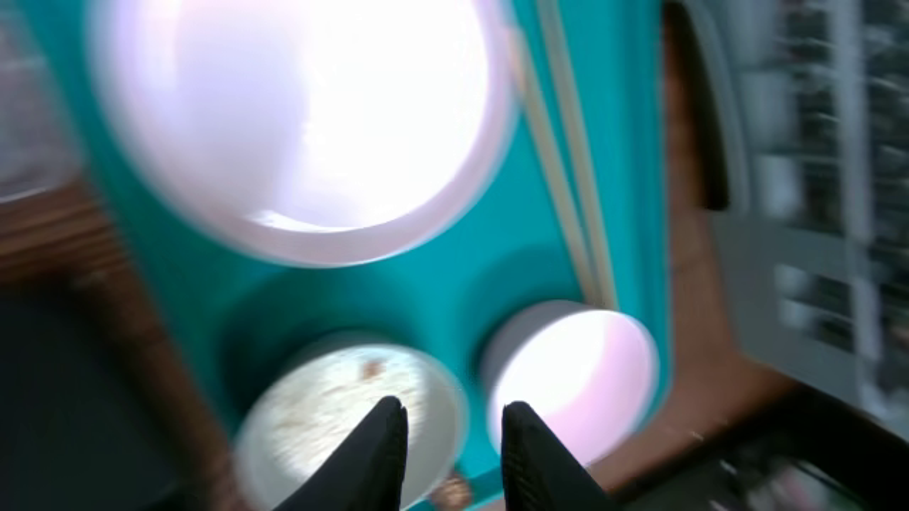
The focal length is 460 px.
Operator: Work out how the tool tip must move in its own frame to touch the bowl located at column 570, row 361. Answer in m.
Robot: 0.083 to the right, 0.142 down, 0.196 forward
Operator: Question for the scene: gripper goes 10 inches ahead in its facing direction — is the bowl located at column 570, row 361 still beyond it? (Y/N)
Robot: N
